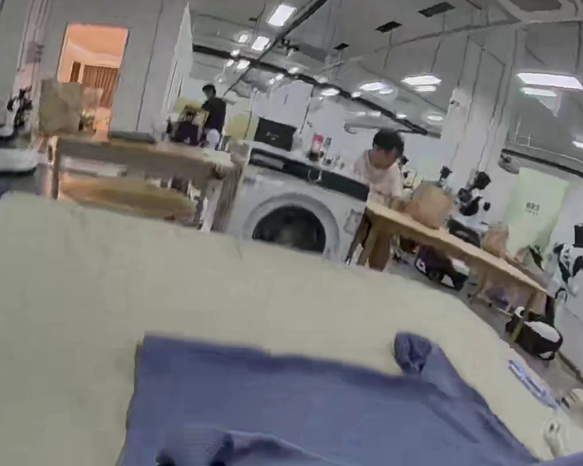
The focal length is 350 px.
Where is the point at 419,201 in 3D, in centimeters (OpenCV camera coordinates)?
(77.1, -21.0, 207.5)

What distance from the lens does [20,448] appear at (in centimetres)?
19.4

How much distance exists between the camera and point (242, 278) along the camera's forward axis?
75.7 centimetres

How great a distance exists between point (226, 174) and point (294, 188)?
316 mm

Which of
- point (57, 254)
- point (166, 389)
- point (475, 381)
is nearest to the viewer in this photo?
point (166, 389)

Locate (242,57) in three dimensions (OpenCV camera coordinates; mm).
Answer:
(-874, -4149, 7747)

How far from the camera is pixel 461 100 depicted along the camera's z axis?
6403mm

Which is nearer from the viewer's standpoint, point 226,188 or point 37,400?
point 37,400

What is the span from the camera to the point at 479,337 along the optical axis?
1041 millimetres

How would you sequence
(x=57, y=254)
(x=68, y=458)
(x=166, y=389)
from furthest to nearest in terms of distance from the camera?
(x=57, y=254), (x=166, y=389), (x=68, y=458)

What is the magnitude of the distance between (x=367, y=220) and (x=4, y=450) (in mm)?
1709

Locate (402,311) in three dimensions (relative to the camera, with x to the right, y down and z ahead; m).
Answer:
(0.314, 0.201, 0.946)

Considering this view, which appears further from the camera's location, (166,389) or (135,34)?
(135,34)

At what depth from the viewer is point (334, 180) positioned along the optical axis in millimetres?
1553

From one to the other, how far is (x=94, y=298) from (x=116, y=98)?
6051mm

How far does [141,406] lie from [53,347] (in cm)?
13.9

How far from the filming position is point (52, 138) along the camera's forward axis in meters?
1.215

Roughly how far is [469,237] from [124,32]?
589.9 centimetres

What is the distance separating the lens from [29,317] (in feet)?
1.173

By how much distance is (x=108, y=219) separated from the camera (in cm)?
83.9

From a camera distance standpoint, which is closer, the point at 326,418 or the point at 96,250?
the point at 326,418

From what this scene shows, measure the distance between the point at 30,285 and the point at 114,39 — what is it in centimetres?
649.8

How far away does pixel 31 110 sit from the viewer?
2.784 metres
